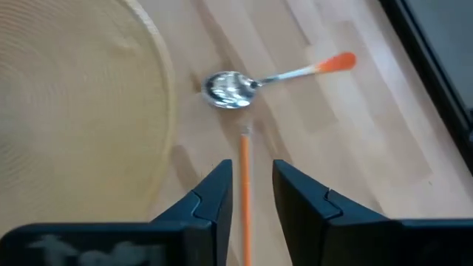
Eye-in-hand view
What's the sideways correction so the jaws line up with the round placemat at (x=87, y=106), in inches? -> About 6 inches left, I think.
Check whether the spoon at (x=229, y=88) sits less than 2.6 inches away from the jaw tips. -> no
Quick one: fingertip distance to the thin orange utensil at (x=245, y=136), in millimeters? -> The gap is 155 millimeters.
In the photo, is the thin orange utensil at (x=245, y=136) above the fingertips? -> Yes.
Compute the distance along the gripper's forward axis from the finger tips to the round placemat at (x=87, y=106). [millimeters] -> About 135 millimeters.
